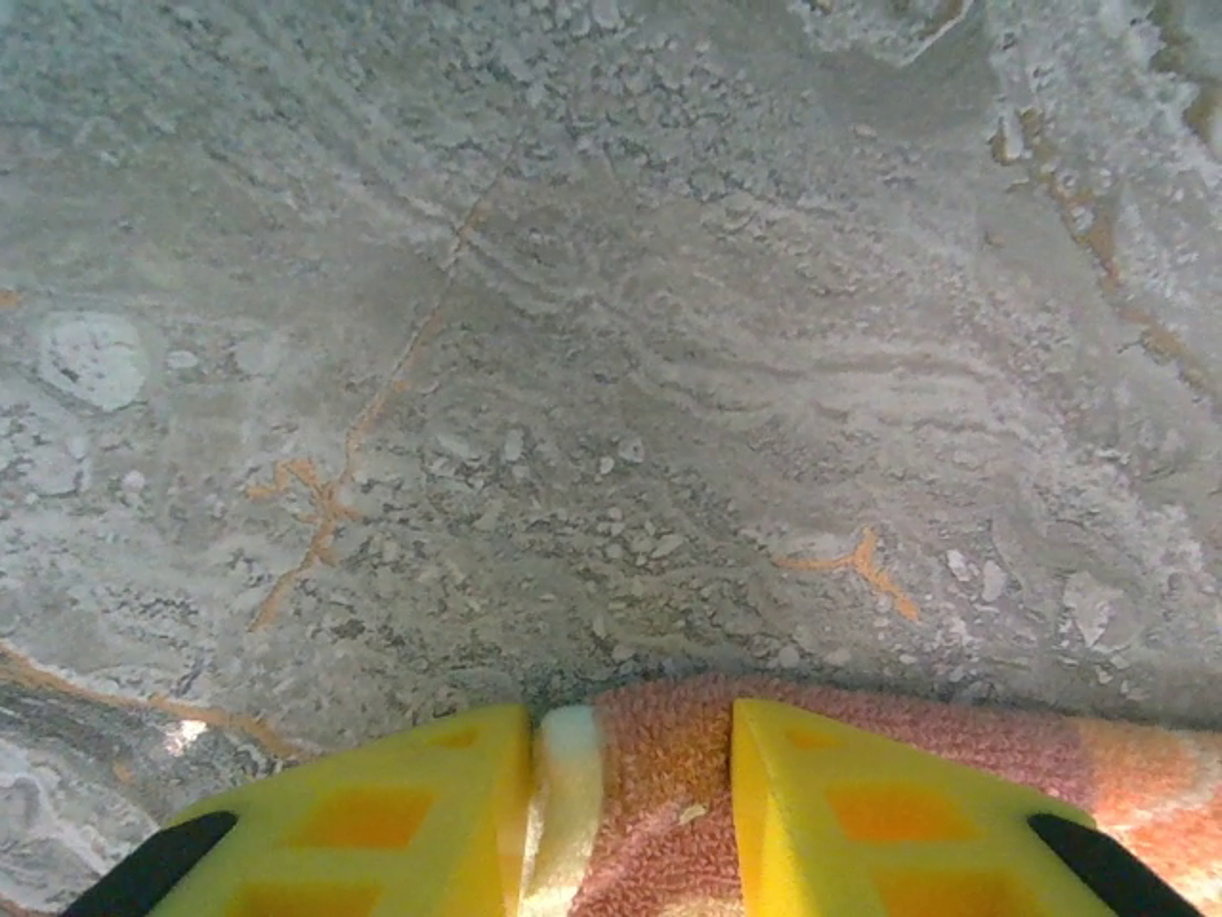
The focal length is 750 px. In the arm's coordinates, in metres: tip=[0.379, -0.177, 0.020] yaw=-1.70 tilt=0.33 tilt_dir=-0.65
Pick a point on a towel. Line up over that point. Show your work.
Towel: pixel (631, 812)
Where the gripper would land: (630, 741)
Error right in the picture ≈ 0.000 m
Error up in the picture ≈ -0.008 m
Picture right, in the arm's axes = (cos(yaw), sin(yaw)) = (cos(-1.70), sin(-1.70)) = (-0.129, -0.992)
Picture up, in the arm's axes = (-sin(yaw), cos(yaw)) = (0.992, -0.129)
Move = error right × picture right + error up × picture up = 0.000 × (-0.129, -0.992) + (-0.008) × (0.992, -0.129) = (-0.008, 0.001) m
Goal = tip + move = (0.379, -0.177) + (-0.008, 0.001) = (0.371, -0.176) m
Length of the move = √((-0.008)² + 0.001²) = 0.008 m
Lined up to begin with (within 0.02 m)? 0.008 < 0.02, so yes
